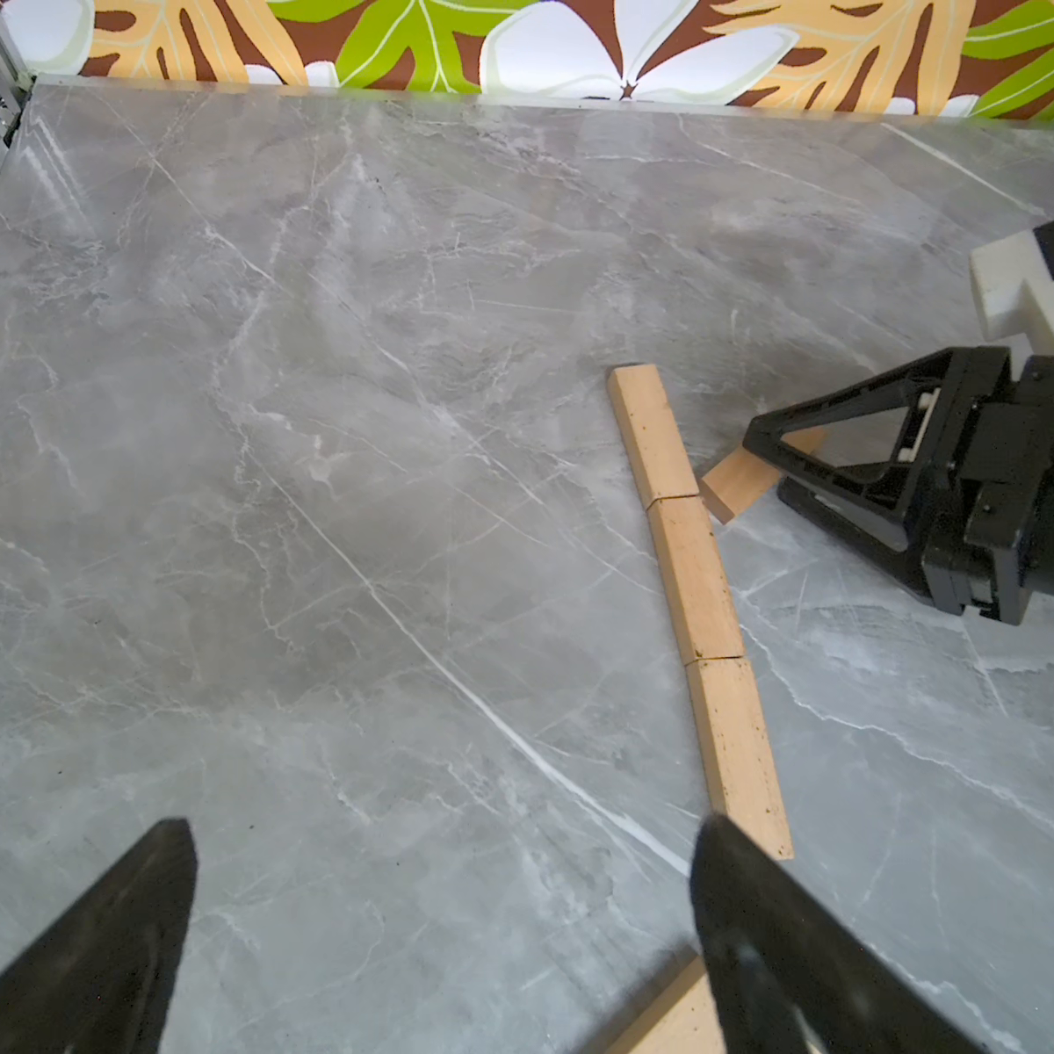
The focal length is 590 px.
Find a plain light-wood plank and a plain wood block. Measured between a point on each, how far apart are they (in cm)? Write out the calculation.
Plain light-wood plank: pixel (663, 470), depth ≈ 30.3 cm
Plain wood block: pixel (692, 573), depth ≈ 28.2 cm
Difference in the image plane ≈ 4.8 cm
Depth difference = 30.3 − 28.2 = 2.1 cm
Distance = √(difference in the image plane² + depth difference²) = √(4.8² + 2.1²) = 5.2 cm
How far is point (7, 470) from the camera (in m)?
0.304
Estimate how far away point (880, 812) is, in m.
0.259
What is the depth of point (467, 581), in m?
0.291
